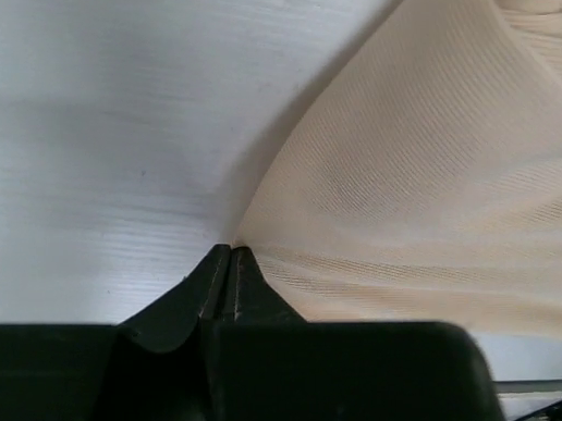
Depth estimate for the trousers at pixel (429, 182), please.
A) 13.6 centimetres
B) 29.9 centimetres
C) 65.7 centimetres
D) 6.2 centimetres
A

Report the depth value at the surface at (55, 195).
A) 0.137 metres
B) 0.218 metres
A

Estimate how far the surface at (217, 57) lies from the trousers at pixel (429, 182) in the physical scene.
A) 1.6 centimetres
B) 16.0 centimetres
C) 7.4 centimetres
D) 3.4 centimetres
C

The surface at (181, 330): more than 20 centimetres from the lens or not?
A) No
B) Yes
A

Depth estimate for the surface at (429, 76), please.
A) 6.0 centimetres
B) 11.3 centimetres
B

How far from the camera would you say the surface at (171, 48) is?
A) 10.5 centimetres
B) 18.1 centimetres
A

